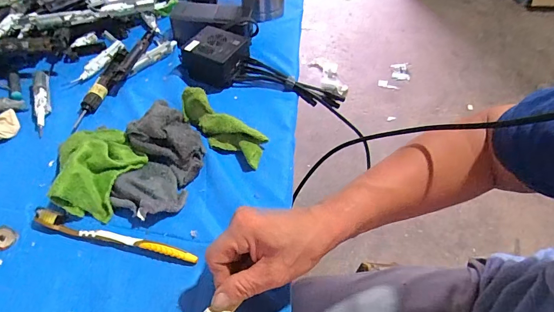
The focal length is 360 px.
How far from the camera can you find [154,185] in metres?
0.404

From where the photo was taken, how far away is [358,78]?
1506mm

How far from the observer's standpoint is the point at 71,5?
1.852ft

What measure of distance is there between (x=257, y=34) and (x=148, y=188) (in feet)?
1.095

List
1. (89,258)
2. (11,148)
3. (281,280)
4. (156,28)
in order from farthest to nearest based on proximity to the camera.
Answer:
1. (156,28)
2. (11,148)
3. (89,258)
4. (281,280)

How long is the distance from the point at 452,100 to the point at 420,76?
156mm

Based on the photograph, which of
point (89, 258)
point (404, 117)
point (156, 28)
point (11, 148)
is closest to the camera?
point (89, 258)

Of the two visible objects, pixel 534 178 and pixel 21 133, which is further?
pixel 21 133

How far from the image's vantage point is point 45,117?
1.566ft

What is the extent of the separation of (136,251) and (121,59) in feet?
1.088

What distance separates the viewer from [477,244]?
1.061 meters

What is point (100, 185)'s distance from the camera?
399 mm

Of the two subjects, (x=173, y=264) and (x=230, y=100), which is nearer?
(x=173, y=264)

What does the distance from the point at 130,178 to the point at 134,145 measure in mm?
60

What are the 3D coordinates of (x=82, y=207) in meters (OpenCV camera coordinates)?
(-0.216, 0.057, 0.386)

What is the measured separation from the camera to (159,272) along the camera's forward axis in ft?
1.166

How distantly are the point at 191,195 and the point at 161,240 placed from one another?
2.46 inches

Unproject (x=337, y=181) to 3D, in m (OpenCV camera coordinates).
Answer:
(0.196, 0.085, 1.177)

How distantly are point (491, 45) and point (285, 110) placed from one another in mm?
1531

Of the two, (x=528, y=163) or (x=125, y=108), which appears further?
(x=125, y=108)

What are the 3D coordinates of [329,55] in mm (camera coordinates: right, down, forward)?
(221, -428, 1567)

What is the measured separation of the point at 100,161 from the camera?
40.4cm

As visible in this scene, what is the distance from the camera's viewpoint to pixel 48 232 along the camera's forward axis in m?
0.375
